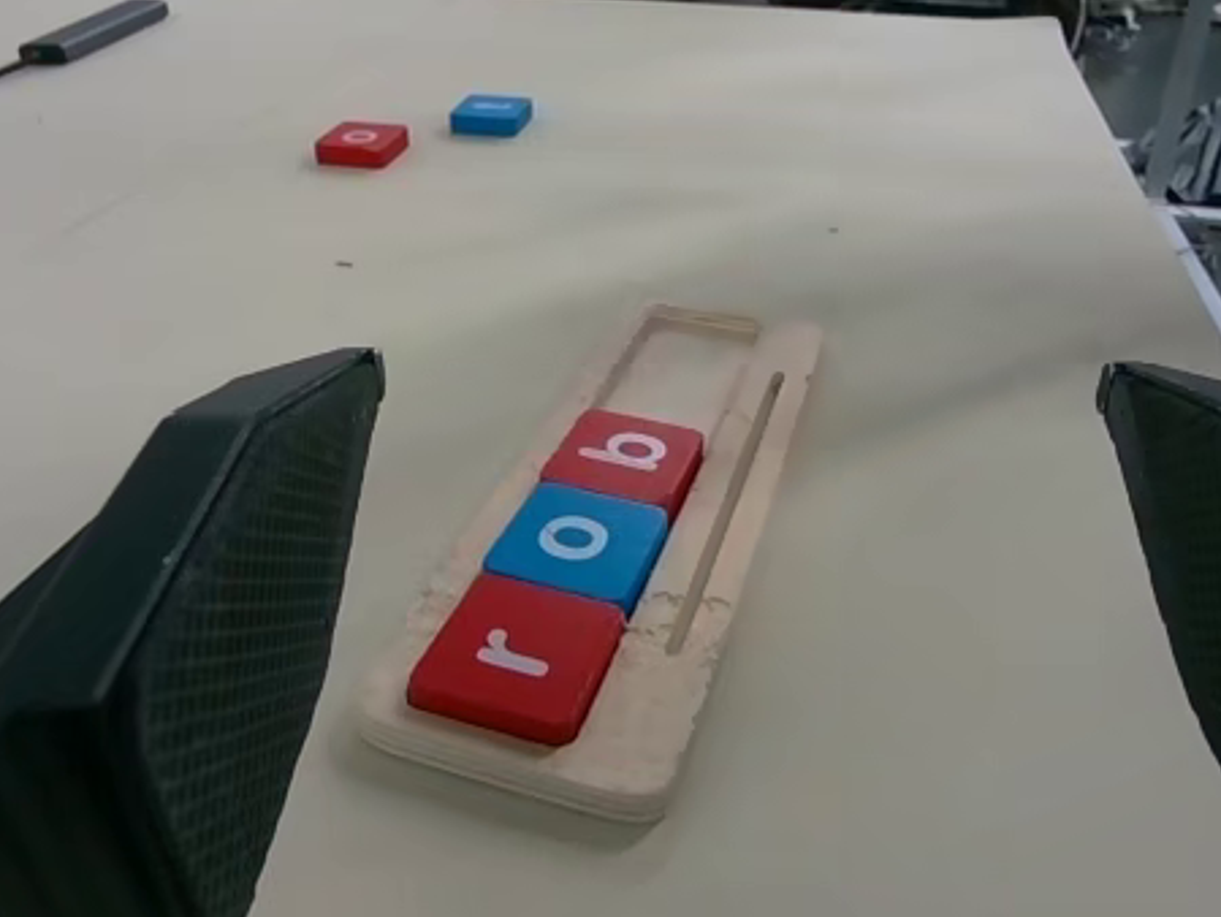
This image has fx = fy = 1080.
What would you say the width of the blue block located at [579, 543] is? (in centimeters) 3.4 cm.
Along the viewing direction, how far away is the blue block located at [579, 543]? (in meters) 0.244 m.
